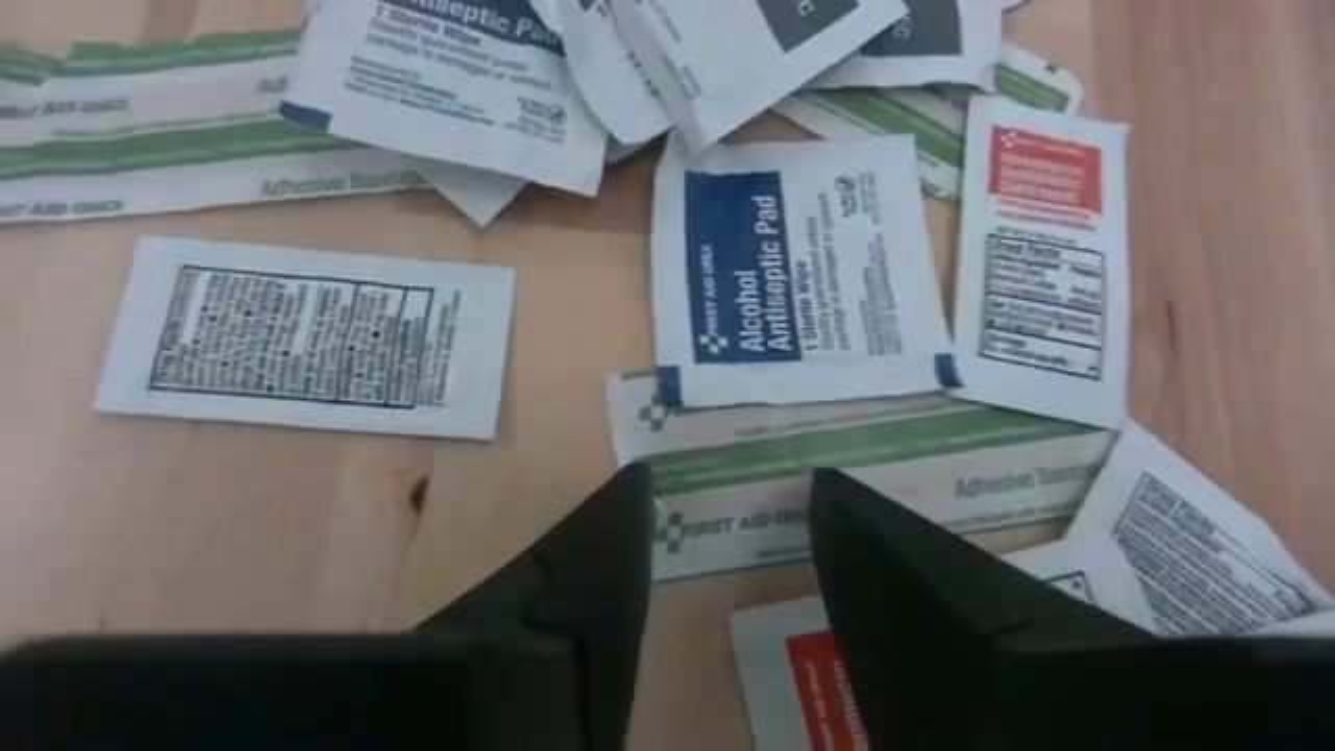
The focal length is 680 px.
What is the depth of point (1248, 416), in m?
0.107
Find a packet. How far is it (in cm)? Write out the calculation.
Position in the image: (799, 320)
Edges: (651, 273), (933, 265)
Size in the image = √((933 - 651)² + (273 - 265)²) = 282 px
Actual size ≈ 4.5 cm
Depth = focal length × actual size / size in the image = 680 × 4.5 / 282 = 10.9 cm
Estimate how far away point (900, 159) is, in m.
0.113
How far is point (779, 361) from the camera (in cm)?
10.3
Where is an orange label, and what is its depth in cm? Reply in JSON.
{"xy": [831, 718], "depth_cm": 9.4}
